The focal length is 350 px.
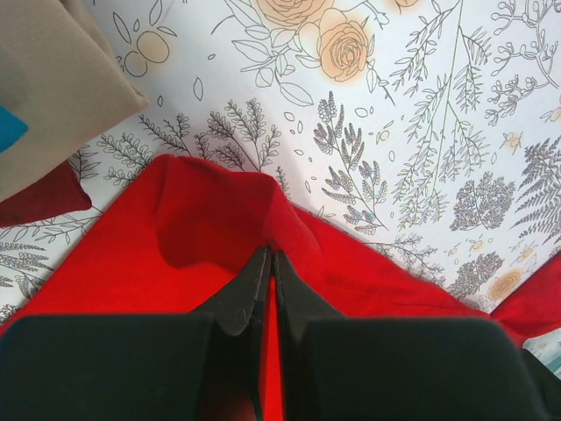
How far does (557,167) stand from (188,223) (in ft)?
0.952

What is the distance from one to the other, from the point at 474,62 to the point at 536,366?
16.70 inches

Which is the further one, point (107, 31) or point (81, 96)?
point (107, 31)

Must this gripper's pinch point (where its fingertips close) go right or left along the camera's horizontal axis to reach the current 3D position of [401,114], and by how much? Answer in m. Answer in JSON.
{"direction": "right", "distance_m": 0.075}

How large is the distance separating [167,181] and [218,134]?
34 millimetres

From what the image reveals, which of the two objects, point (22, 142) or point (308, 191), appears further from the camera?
point (308, 191)

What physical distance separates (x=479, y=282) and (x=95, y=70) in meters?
0.361

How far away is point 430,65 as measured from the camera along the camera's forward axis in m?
0.184

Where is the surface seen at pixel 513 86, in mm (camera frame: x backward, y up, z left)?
(-211, 79, -149)

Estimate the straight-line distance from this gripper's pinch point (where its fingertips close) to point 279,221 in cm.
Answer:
1.6

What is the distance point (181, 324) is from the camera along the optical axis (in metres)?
0.033

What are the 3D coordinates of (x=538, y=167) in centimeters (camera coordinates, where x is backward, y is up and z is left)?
(-26.4, 3.6, -20.6)

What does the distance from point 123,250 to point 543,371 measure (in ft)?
1.687

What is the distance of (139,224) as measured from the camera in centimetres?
17.7

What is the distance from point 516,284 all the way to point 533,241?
6.3 cm

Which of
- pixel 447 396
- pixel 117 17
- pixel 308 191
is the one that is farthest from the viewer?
pixel 308 191

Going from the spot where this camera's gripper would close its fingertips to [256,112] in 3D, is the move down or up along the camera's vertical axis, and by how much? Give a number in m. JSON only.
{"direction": "up", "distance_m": 0.067}

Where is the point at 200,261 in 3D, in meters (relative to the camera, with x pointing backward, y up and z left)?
(-0.189, -0.026, 0.040)

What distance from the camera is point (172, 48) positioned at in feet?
0.464

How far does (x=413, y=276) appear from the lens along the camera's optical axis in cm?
28.8

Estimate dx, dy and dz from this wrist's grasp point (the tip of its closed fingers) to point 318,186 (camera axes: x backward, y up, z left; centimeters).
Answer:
(-5.5, 3.4, -2.8)

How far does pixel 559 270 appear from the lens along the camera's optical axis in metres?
0.360

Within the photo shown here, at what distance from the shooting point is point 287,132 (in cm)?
17.9

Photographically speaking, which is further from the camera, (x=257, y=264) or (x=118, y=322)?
(x=257, y=264)

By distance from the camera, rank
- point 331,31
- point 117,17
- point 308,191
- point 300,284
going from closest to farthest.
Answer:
1. point 300,284
2. point 117,17
3. point 331,31
4. point 308,191

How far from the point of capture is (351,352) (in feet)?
0.102

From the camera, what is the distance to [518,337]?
397 millimetres
